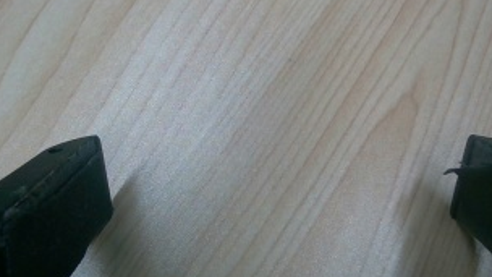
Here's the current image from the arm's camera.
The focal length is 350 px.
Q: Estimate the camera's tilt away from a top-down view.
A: about 25°
